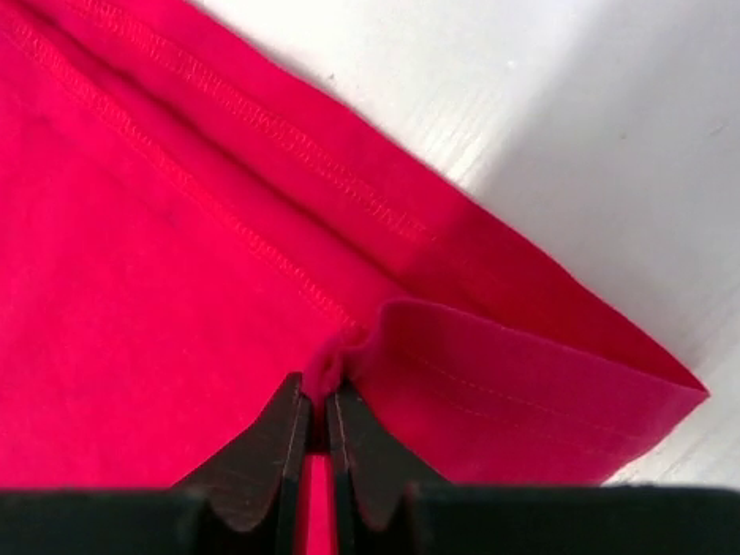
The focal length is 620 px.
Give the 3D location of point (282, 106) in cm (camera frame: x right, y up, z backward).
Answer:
(-2.6, 5.1, -18.7)

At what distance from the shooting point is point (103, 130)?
0.658ft

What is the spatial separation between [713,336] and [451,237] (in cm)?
7.3

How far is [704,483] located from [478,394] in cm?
6.7

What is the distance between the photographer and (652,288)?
17.1 cm

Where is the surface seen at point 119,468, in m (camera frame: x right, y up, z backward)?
(-0.098, -0.075, -0.235)

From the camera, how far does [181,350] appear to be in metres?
0.216

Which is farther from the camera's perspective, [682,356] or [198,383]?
[198,383]

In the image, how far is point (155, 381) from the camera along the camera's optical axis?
8.73 inches

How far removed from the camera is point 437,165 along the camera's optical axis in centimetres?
18.1

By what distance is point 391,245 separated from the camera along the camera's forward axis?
186 mm

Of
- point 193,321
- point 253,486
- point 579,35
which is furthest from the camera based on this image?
point 193,321

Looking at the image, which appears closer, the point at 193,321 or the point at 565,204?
the point at 565,204

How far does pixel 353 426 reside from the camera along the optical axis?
105 mm

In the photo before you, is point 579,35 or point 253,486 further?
point 579,35

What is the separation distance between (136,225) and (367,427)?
0.460ft

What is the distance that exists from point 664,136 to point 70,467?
0.239m

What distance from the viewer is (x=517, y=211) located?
177 mm

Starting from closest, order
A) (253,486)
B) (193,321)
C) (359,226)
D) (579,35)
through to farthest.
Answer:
(253,486) < (579,35) < (359,226) < (193,321)

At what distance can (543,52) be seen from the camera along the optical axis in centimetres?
16.8

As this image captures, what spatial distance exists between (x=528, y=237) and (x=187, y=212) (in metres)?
0.105

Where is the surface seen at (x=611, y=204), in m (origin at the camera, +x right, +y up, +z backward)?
(0.063, 0.019, -0.170)
